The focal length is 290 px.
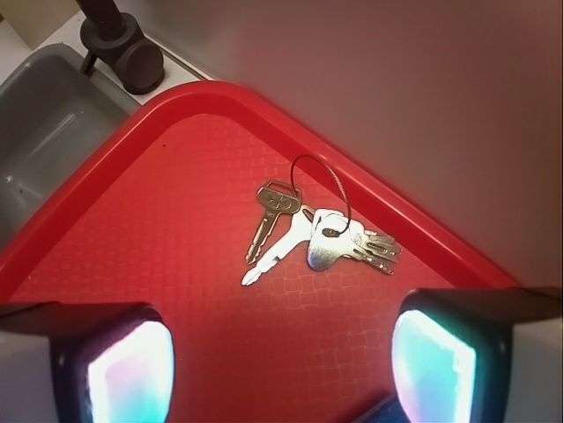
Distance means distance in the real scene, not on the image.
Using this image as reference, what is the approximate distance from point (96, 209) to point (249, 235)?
107 mm

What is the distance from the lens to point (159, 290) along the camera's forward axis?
175 mm

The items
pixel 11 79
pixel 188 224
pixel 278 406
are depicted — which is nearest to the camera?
pixel 278 406

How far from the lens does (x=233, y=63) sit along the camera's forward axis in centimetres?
20.3

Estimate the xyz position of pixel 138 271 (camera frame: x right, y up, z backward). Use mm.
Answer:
(-81, -35, -179)

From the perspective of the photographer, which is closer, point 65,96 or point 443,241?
point 443,241

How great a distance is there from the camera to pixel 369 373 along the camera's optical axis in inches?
6.09

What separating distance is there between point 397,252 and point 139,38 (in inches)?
8.93

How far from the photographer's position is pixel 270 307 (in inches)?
6.61

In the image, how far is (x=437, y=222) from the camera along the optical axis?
0.16 meters

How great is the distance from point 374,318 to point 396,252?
0.134ft

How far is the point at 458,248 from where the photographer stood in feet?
0.52

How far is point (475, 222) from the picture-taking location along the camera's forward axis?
149mm

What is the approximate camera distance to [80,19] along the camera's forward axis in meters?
0.26

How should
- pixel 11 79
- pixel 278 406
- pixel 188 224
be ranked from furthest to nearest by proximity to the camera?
pixel 11 79 → pixel 188 224 → pixel 278 406

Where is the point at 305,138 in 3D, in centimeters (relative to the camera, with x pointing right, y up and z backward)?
(2.3, 4.8, -18.3)

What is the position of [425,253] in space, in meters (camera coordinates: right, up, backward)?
(0.092, -0.022, -0.167)

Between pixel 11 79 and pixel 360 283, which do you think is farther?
pixel 11 79

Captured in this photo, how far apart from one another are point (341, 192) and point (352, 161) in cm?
2.0

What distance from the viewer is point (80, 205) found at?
190 millimetres

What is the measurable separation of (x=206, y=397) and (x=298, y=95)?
0.18 metres

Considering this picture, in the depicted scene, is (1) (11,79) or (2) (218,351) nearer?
(2) (218,351)

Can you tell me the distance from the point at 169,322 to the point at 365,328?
4.45 inches
